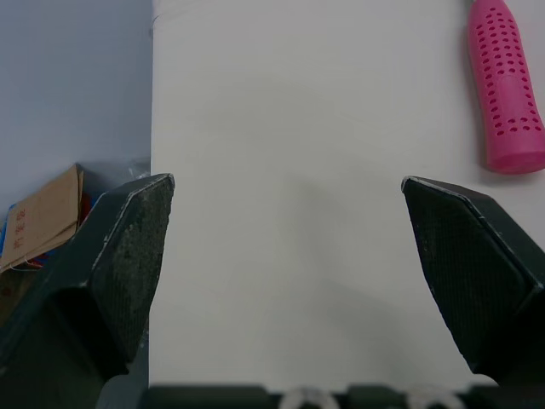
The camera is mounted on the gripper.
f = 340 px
Tell me the distance between the camera and point <428, 192>.
8.5cm
Determine whether point <534, 126> is positioned farther from the camera than point <490, 60>.
no
Report the depth value at point <454, 33>.
19.3cm
Work out how far point <498, 307> is from the camera's viewpoint.
6.0cm
